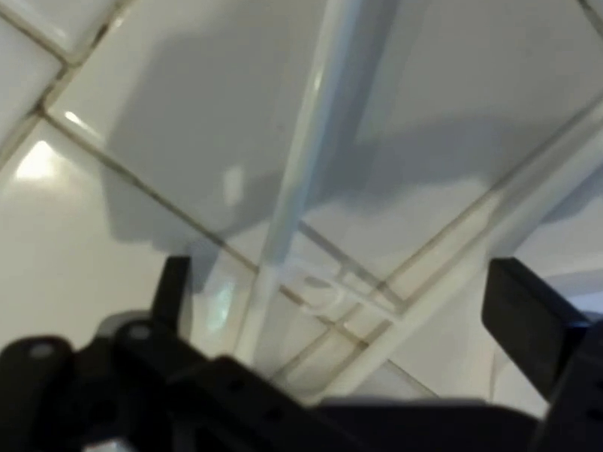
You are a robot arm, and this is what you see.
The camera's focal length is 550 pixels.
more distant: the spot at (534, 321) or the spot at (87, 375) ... the spot at (534, 321)
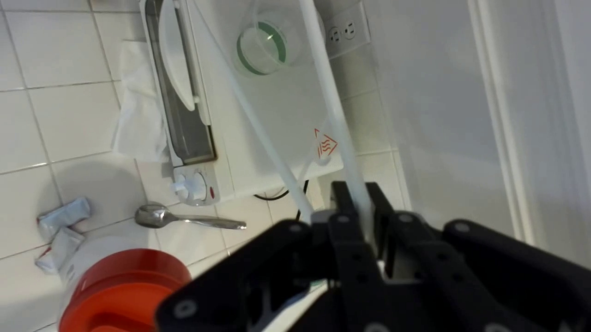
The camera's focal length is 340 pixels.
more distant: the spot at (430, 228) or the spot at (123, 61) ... the spot at (123, 61)
